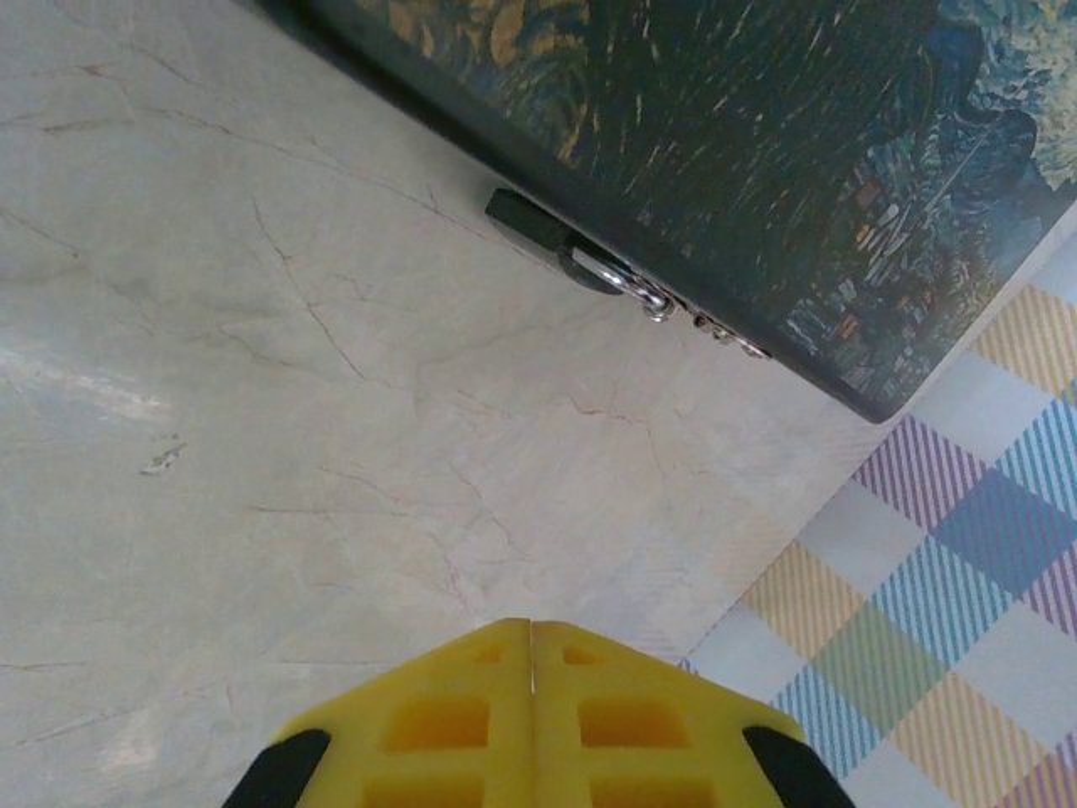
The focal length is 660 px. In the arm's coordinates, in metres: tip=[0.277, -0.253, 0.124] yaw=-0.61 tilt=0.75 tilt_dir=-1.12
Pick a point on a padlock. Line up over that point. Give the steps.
Padlock: at (589, 268)
Spot straight below the gripper: (240, 308)
Error right in the picture: about 0.066 m
Error up in the picture: about 0.006 m
Picture right, in the arm's axes = (cos(yaw), sin(yaw)) = (cos(-0.61), sin(-0.61)) = (0.820, -0.573)
Picture up, in the arm's axes = (-sin(yaw), cos(yaw)) = (0.573, 0.820)
Move = error right * picture right + error up * picture up = 0.066 * (0.820, -0.573) + 0.006 * (0.573, 0.820) = (0.058, -0.033) m
Target = tip + move = (0.277, -0.253) + (0.058, -0.033) = (0.335, -0.286) m
Distance to move = sqrt(0.058^2 + (-0.033)^2) = 0.067 m
Lined up before the move (within 0.02 m)? 0.067 >= 0.02, so no
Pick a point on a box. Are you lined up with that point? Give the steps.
Box: at (758, 152)
Spot straight below the gripper: (240, 308)
Error right in the picture: about 0.053 m
Error up in the picture: about 0.052 m
Picture right, in the arm's axes = (cos(yaw), sin(yaw)) = (cos(-0.61), sin(-0.61)) = (0.820, -0.573)
Picture up, in the arm's axes = (-sin(yaw), cos(yaw)) = (0.573, 0.820)
Move = error right * picture right + error up * picture up = 0.053 * (0.820, -0.573) + 0.052 * (0.573, 0.820) = (0.073, 0.012) m
Target = tip + move = (0.277, -0.253) + (0.073, 0.012) = (0.350, -0.241) m
Distance to move = sqrt(0.073^2 + 0.012^2) = 0.074 m
Lined up (within 0.02 m)? 0.074 >= 0.02, so no
